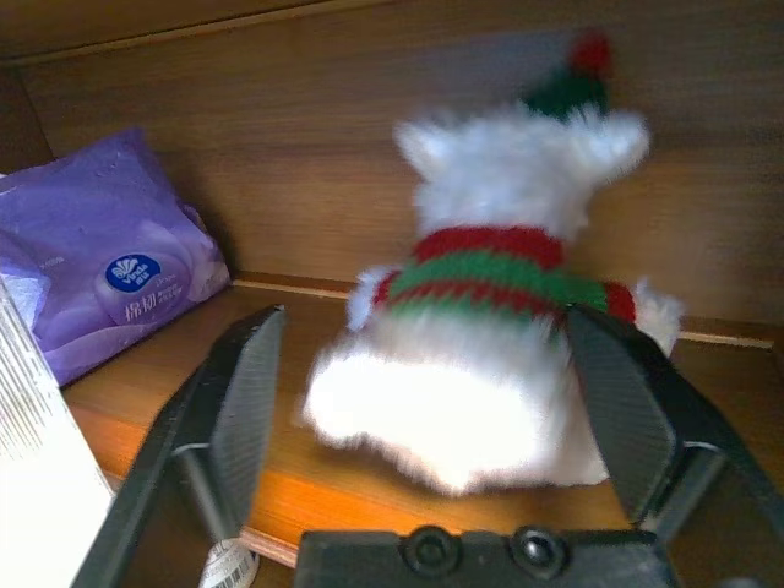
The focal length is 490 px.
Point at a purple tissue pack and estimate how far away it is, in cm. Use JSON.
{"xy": [104, 271], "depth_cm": 24.9}
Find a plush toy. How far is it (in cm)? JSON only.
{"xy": [490, 319], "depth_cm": 12.1}
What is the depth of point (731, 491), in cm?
6.7
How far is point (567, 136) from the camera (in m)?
0.148
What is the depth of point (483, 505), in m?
0.125
